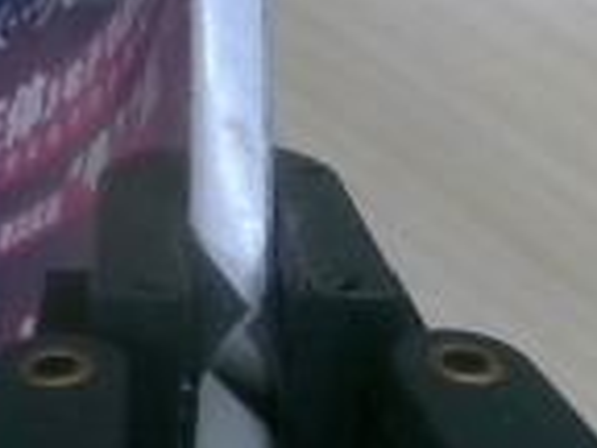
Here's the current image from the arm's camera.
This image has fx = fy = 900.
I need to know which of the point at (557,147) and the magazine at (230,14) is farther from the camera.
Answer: point at (557,147)
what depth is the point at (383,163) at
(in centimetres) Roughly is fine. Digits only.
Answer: 28
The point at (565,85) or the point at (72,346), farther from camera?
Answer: point at (565,85)
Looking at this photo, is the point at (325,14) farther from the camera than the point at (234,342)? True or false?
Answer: True.
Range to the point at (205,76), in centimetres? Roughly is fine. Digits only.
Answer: 9
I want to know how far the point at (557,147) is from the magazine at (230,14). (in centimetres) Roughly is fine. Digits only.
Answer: 22
